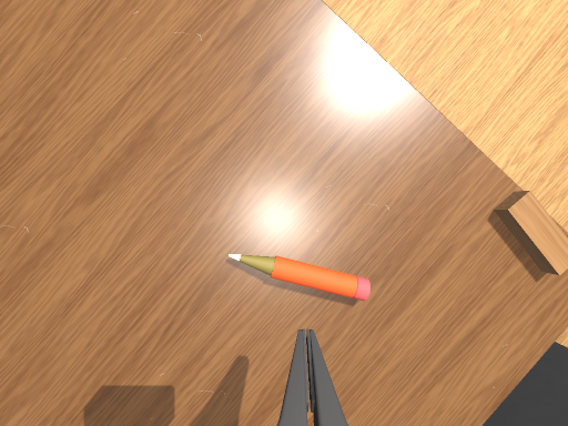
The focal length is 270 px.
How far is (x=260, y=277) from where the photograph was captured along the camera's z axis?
0.705 ft

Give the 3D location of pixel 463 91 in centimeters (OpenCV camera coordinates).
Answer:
(58.3, -39.6, 86.8)

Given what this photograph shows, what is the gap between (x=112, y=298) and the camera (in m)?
0.21

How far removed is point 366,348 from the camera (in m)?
0.22

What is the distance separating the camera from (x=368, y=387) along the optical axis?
0.724 ft

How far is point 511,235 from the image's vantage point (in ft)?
0.73

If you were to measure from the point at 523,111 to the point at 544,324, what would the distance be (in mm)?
965

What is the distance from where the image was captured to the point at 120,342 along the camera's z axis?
0.21 m

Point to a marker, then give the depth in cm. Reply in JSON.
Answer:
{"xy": [308, 275], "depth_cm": 19.9}

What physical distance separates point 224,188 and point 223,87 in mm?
79

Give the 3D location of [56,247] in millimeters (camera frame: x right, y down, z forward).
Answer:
(-178, 27, 208)

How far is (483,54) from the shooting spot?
86.8 cm

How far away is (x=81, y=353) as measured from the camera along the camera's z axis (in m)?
0.21

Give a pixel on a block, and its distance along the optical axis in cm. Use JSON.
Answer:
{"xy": [535, 231], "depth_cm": 20.9}

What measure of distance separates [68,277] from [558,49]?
1395 mm

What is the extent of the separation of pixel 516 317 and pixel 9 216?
1.368ft
